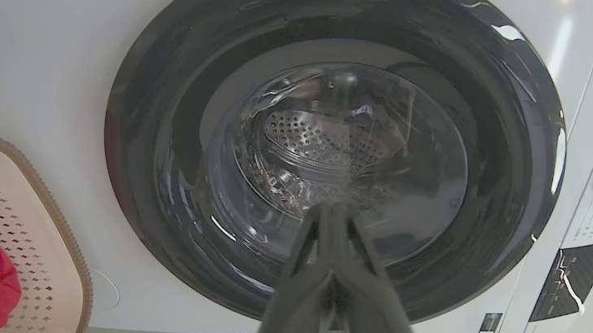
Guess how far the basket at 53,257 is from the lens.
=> roughly 20.8 in
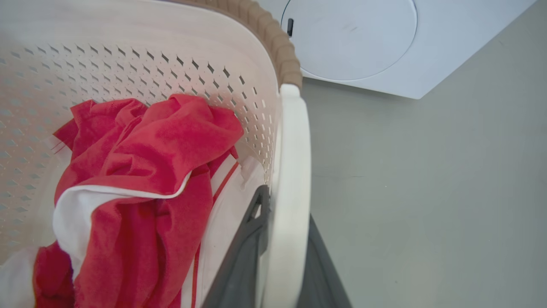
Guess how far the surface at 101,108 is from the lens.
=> roughly 7.4 in
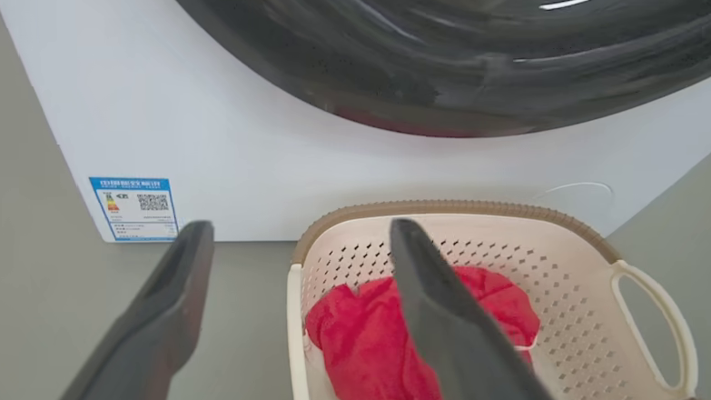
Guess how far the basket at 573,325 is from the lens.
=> roughly 17.6 in
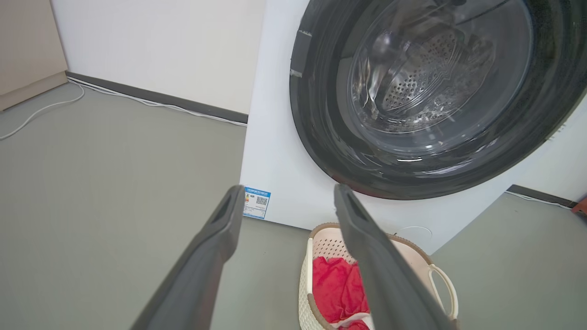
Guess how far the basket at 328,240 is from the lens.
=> roughly 20.9 in
